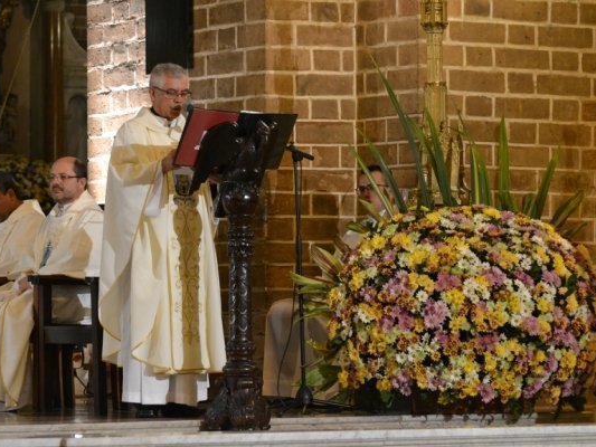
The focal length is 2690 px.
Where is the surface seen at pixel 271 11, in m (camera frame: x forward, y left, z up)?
(16.26, 0.16, 1.28)

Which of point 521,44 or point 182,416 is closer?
point 182,416

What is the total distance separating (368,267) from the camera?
12.1m

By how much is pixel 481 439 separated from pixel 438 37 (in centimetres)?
490

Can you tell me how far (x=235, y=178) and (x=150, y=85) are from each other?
2326 mm

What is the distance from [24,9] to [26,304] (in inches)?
535

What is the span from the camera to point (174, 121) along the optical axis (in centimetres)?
1378

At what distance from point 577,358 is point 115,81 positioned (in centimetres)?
691

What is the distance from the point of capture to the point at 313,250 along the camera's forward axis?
1338 centimetres

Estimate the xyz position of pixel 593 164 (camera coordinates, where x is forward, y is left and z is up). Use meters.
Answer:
(16.69, -1.83, 0.36)

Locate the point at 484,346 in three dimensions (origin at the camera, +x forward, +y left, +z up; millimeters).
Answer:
(11680, -810, -536)

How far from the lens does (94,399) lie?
14.1m

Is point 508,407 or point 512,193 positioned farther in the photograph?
point 512,193

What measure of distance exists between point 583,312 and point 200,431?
2.00 meters

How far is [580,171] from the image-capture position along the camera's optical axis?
1662cm

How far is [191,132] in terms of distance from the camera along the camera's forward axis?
12113 mm

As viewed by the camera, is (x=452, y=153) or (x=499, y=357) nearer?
(x=499, y=357)

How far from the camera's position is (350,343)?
1211 centimetres

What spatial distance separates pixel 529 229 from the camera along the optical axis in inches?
480

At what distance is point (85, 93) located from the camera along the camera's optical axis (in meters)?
28.4

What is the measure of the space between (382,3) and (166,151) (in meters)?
3.05
